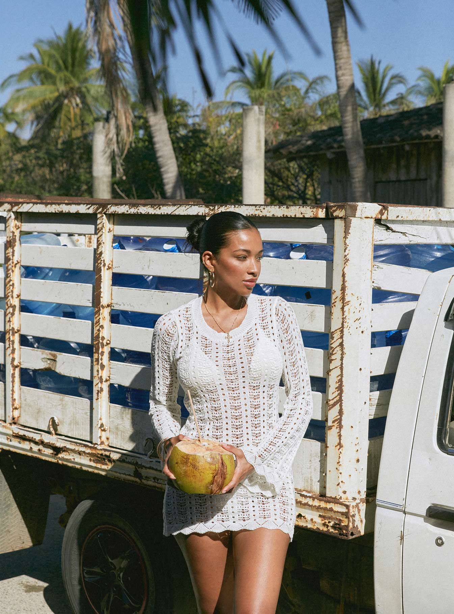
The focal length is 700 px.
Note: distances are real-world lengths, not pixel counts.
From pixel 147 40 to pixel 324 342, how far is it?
1051 centimetres

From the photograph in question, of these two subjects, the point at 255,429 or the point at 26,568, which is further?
the point at 26,568

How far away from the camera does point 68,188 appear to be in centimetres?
2253

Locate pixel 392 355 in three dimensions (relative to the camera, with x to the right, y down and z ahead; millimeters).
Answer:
(620, 183, 2607)

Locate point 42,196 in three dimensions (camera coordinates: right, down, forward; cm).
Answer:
(-132, -79, 497)

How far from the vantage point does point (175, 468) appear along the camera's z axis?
2195 mm

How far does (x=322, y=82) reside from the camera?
27797 mm

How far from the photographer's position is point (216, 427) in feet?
7.77

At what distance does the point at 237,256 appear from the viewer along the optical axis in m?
2.38

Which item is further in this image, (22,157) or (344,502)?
(22,157)

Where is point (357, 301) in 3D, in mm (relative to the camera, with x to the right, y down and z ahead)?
(460, -20, 2445)

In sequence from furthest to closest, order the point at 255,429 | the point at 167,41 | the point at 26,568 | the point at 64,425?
the point at 167,41 > the point at 26,568 > the point at 64,425 > the point at 255,429

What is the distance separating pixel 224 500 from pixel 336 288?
0.83 metres

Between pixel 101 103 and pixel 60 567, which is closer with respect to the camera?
pixel 60 567

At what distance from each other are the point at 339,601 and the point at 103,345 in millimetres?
1518

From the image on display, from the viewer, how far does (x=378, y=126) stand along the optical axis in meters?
13.8

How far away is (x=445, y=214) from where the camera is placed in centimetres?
280

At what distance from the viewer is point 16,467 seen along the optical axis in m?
3.92

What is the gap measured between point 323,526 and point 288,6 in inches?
437

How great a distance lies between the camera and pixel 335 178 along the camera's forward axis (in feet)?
47.0

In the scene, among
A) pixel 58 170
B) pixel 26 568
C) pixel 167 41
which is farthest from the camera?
pixel 58 170

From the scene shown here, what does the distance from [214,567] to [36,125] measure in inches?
1168

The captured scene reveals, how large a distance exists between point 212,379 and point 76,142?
22184 millimetres
